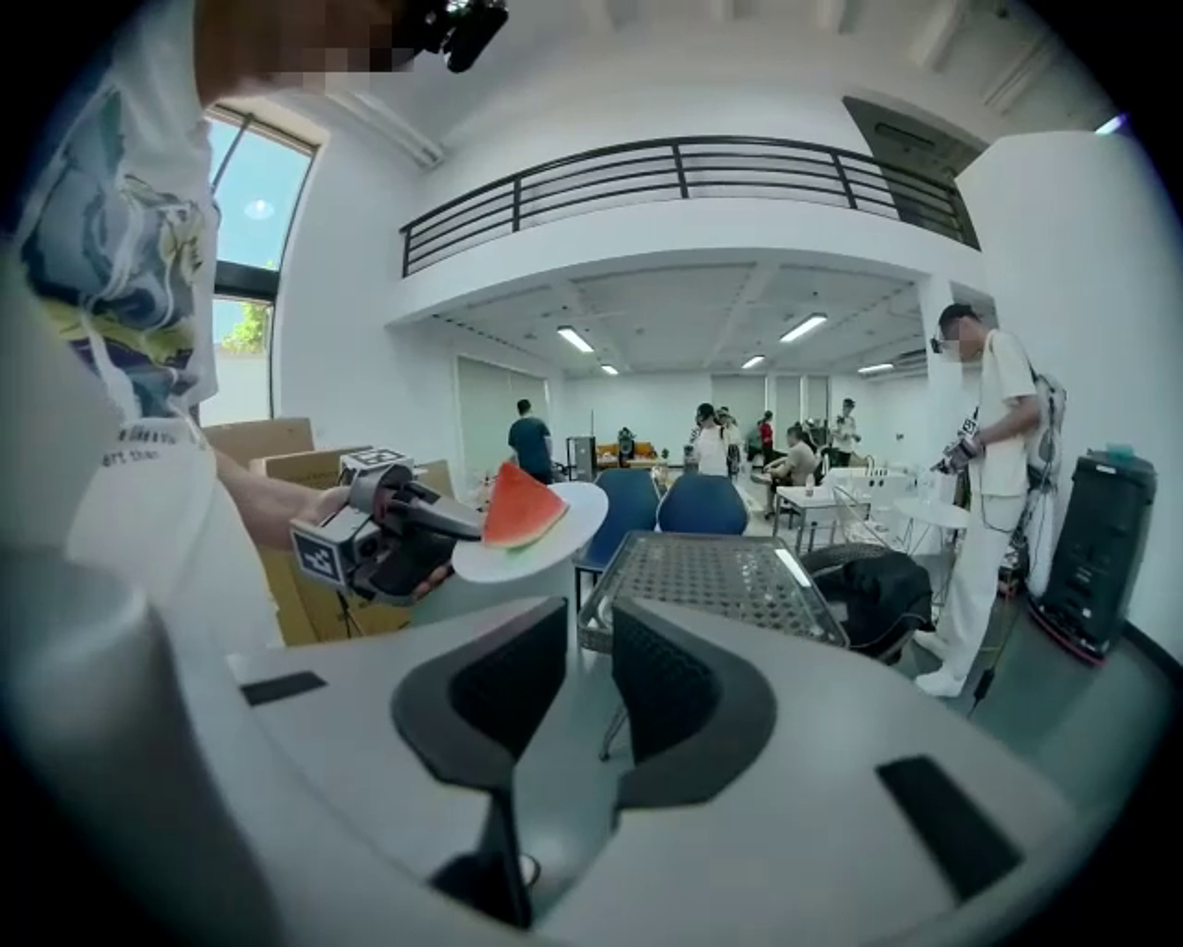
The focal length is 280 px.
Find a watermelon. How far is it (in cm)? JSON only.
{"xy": [522, 505], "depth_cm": 23.4}
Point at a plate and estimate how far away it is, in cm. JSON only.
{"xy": [568, 528], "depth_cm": 23.0}
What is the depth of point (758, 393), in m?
5.265
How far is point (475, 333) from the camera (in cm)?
397.0
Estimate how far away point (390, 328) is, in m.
2.572
